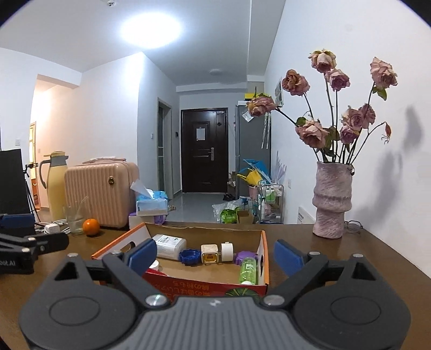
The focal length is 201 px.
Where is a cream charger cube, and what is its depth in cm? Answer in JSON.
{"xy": [209, 252], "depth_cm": 44.2}
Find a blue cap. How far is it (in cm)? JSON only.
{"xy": [190, 255], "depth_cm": 46.1}
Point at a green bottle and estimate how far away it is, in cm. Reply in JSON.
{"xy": [247, 271], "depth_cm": 36.2}
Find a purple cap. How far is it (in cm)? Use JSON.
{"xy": [243, 256], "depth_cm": 44.0}
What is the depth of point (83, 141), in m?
2.711
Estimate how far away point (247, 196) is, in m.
3.069
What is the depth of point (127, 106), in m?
2.575
